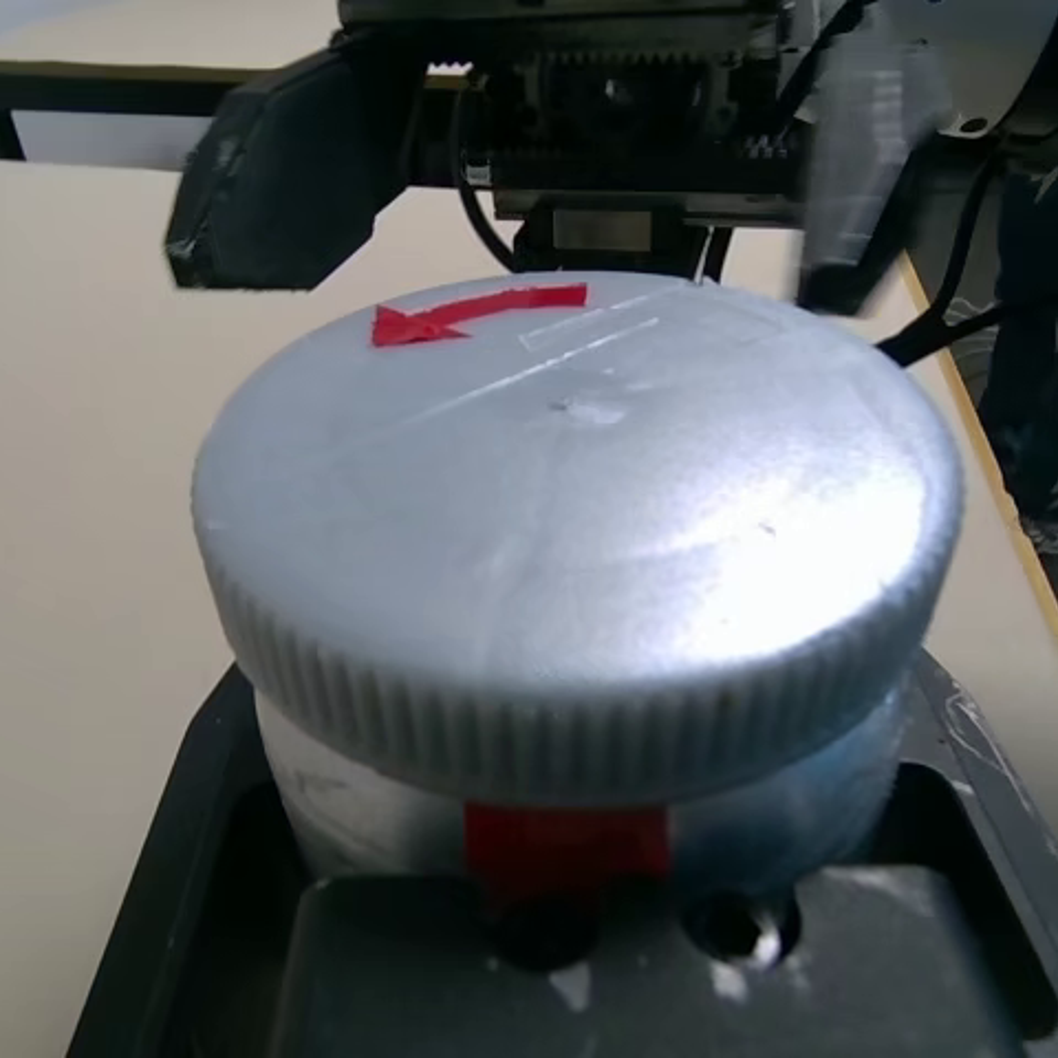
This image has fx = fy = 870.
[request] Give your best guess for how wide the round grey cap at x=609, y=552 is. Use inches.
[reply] That'd be about 2.2 in.
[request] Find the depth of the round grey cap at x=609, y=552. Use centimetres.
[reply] Approximately 6.1 cm.
